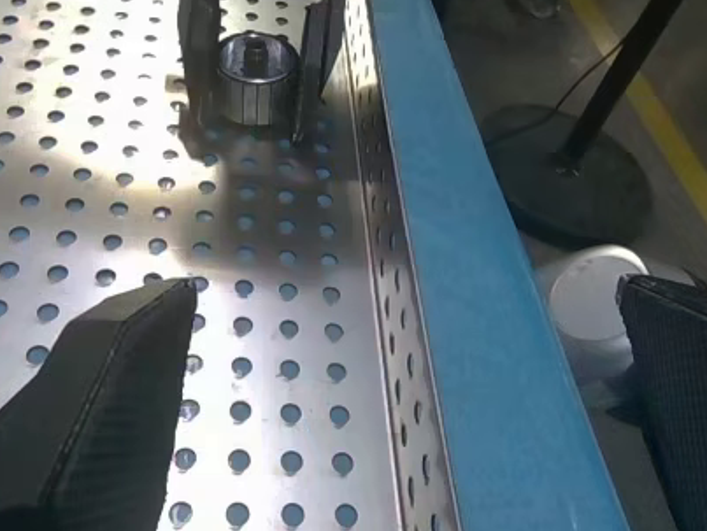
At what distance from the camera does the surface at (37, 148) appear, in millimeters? 243
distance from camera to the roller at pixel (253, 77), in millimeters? 264
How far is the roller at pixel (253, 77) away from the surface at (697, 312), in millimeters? 212
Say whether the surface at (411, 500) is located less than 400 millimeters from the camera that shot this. Yes.
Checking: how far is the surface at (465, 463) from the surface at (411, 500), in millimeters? 26
